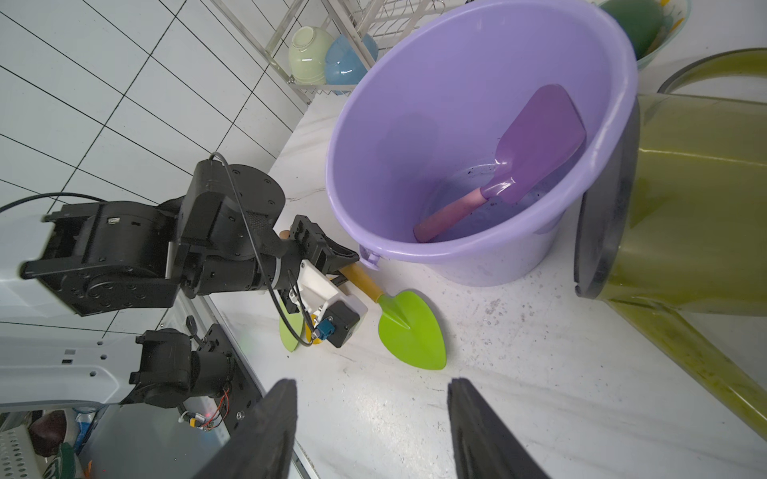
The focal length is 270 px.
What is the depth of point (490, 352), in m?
0.284
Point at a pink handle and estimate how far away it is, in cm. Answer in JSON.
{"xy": [443, 220], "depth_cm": 31.8}
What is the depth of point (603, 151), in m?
0.136
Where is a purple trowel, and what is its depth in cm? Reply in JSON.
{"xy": [544, 135], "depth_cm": 21.9}
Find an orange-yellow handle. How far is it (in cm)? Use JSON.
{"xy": [355, 273], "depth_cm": 34.7}
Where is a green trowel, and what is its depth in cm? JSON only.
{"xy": [408, 326], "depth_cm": 32.6}
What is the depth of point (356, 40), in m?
0.365
